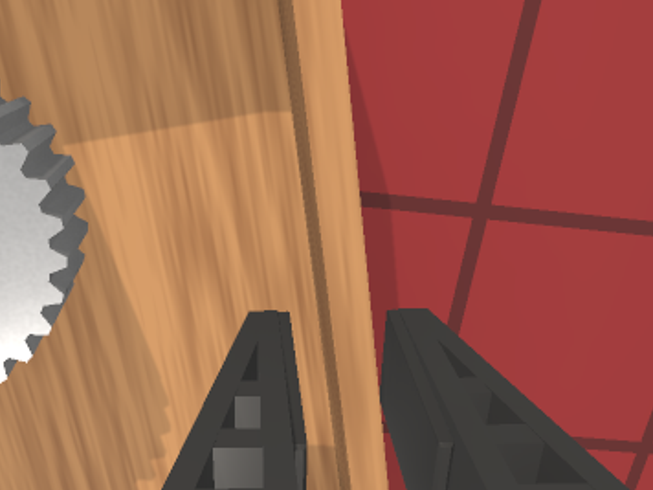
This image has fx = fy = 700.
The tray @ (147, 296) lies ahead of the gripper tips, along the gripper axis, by 1.4 centimetres.
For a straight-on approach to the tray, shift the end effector 3.0 centimetres left and 0.3 centimetres up.
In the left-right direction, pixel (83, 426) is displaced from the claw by 4.3 centimetres left.
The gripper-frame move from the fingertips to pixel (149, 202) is 2.9 centimetres left, 1.9 centimetres up and 1.6 centimetres forward.
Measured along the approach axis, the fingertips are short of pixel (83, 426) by 1.1 centimetres.
